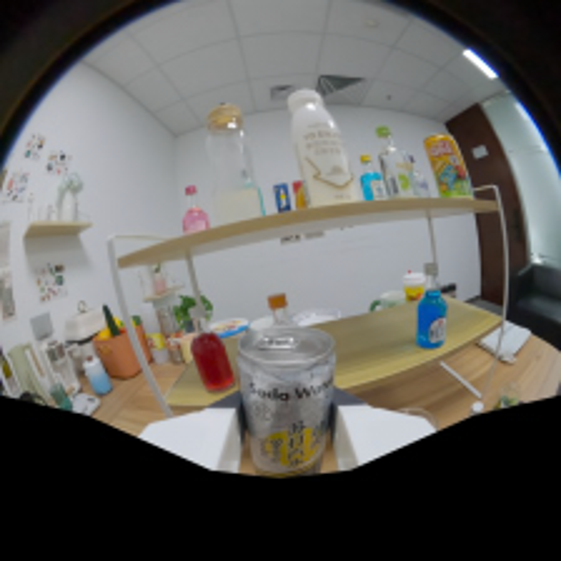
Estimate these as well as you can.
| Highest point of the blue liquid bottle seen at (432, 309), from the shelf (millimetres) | 88 |
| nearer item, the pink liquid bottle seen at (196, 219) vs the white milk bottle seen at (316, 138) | white milk bottle |
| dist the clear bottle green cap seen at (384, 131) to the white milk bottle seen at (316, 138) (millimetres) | 93 |
